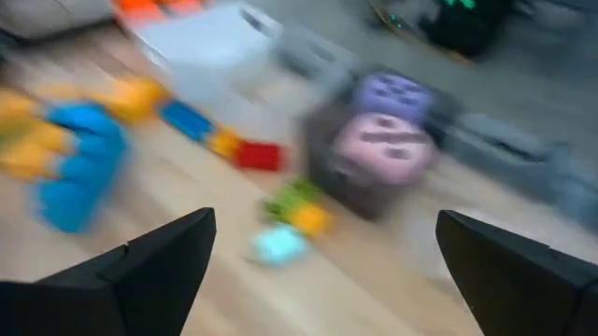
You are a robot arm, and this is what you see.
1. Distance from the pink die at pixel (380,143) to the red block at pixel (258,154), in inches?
6 in.
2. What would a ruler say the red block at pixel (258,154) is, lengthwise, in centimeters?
6 cm.
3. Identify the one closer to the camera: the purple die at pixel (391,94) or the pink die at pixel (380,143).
The pink die.
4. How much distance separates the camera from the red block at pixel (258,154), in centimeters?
38 cm.
